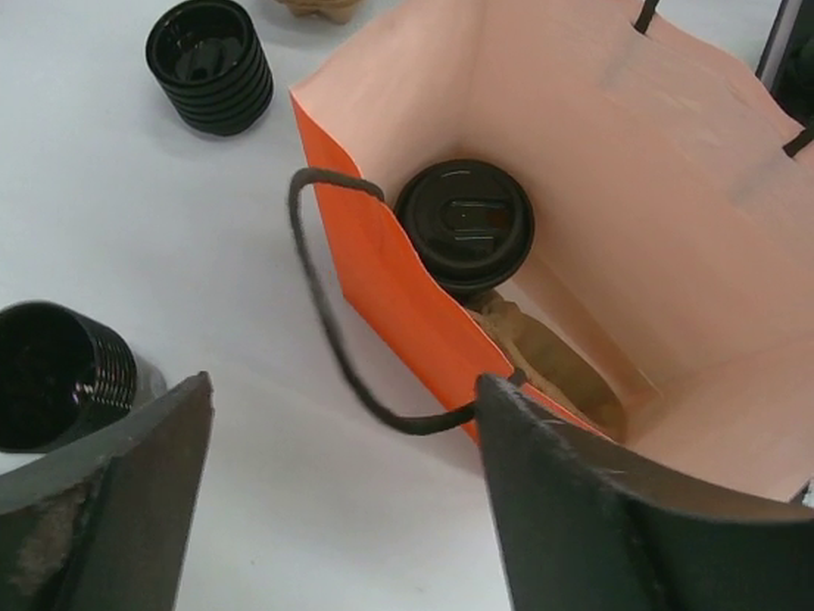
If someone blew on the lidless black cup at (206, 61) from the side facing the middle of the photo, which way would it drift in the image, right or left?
left
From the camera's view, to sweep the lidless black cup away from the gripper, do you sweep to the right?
no
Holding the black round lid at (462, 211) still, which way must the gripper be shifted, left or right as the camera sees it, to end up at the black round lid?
right
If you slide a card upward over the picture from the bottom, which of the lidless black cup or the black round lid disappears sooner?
the black round lid
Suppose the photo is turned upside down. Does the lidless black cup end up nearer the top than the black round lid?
no
